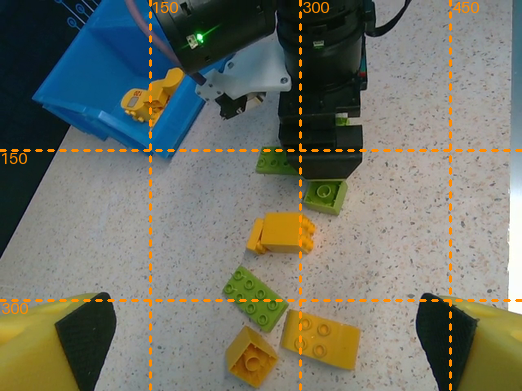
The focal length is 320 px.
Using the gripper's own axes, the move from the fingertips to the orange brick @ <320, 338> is 4.4 centimetres to the right, 14.4 centimetres down and 10.6 centimetres forward.
